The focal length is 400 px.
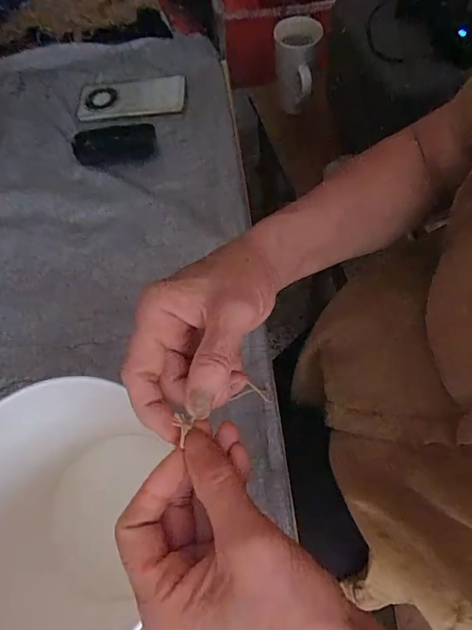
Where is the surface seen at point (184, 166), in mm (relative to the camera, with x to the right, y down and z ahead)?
(-68, -194, 526)

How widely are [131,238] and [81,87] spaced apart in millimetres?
276

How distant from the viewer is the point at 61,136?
1.798 ft

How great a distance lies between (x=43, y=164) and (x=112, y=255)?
0.603 ft

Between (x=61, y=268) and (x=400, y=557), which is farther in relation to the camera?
(x=61, y=268)

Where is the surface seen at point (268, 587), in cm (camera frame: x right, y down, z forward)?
(1.4, 11.9, 17.4)

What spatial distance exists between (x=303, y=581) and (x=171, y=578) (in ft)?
0.199

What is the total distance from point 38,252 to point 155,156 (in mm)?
194

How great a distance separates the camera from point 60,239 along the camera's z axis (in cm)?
49.8

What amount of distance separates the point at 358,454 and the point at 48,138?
55.2cm

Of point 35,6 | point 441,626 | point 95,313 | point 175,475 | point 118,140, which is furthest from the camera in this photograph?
point 35,6

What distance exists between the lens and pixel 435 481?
321mm

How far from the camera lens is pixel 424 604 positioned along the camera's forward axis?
321 millimetres

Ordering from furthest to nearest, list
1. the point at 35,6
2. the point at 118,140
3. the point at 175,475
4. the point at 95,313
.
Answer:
1. the point at 35,6
2. the point at 118,140
3. the point at 95,313
4. the point at 175,475

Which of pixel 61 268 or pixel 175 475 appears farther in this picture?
pixel 61 268

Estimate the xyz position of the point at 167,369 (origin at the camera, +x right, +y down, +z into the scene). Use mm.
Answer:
(-42, 33, 245)

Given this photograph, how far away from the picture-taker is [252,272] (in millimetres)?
251

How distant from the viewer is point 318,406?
1.348 feet

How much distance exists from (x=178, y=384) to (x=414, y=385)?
0.755ft

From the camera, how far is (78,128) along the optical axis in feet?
1.828

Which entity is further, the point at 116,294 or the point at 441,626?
the point at 116,294

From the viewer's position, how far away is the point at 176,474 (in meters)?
0.217

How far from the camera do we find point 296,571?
0.583 feet
